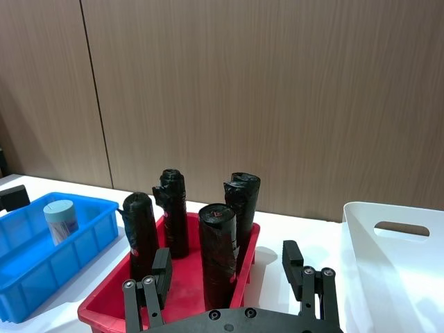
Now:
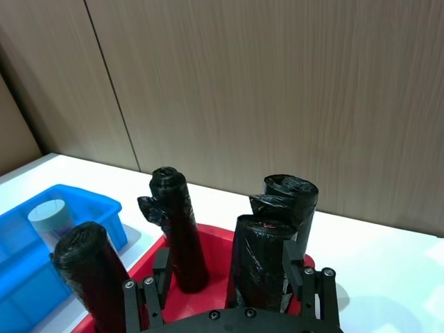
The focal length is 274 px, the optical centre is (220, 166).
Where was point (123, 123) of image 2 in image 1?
[105, 147]
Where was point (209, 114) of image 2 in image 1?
[182, 142]
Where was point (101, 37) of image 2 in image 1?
[99, 80]
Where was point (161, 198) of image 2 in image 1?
[168, 187]
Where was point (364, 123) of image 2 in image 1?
[283, 151]
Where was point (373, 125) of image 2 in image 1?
[288, 152]
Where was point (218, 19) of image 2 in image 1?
[196, 81]
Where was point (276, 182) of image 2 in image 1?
[238, 175]
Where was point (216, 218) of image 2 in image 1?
hidden
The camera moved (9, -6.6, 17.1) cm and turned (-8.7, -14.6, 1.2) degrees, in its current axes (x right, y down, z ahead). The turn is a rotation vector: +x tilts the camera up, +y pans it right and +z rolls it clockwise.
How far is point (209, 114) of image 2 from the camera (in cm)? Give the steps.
Match in image 1: (182, 142)
Lens distortion: small
With the camera's turn undone = (182, 142) rotated by (8.7, 14.6, -1.2) degrees = (251, 99)
Disparity in x = 251 - 209 = 42 px
Pixels from centre = 251 - 220 = 31 px
Depth = (focal length · move right - pixels from centre · move ahead) / disparity = (274 · 9 - 31 · 17.1) / 42 = (2466 - 530.1) / 42 = 1935.9 / 42 = 46.1 cm
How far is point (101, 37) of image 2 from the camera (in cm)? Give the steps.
Match in image 1: (99, 80)
Lens distortion: small
With the camera's turn undone = (99, 80) rotated by (8.7, 14.6, -1.2) degrees = (169, 42)
Disparity in x = 169 - 101 = 68 px
Pixels from centre = 169 - 220 = -51 px
Depth = (focal length · move right - pixels from centre · move ahead) / disparity = (274 · 9 - (-51) · 17.1) / 68 = (2466 - (-872.1)) / 68 = 3338.1 / 68 = 49.1 cm
